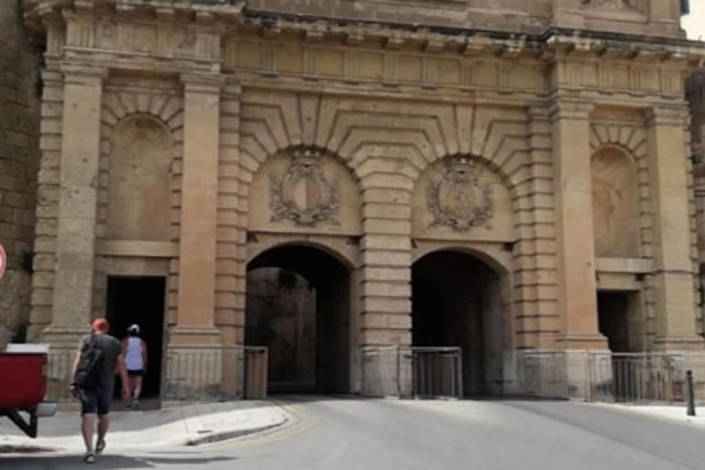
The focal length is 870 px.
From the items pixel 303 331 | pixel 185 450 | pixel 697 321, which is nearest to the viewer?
pixel 185 450

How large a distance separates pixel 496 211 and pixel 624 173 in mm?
3972

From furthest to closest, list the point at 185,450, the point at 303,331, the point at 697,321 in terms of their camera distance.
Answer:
1. the point at 303,331
2. the point at 697,321
3. the point at 185,450

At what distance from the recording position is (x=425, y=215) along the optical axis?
75.0ft

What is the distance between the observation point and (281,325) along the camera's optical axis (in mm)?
38000

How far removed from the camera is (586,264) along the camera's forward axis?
22.3 m

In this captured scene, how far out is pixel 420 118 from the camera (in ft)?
75.4

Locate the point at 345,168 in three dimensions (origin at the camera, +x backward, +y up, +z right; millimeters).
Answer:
(-22469, 1705, -169)

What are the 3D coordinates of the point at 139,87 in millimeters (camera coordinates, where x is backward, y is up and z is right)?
(-21109, 3587, -5163)

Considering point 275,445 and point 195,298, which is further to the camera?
point 195,298

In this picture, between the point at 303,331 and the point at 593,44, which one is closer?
the point at 593,44

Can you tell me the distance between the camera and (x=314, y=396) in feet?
72.9

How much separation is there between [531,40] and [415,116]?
3669mm

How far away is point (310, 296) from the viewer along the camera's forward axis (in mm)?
38562

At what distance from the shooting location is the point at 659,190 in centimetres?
2322

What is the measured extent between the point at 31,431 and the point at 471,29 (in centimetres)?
1557

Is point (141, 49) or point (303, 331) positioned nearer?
point (141, 49)

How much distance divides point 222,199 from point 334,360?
20.9 ft

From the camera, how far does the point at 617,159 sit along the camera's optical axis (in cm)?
2422

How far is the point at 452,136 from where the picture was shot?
23.1m

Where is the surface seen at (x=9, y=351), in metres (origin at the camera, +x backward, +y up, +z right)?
(-11.02, -1.48, -4.34)

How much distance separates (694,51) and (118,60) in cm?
1510

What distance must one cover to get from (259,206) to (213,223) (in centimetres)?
170
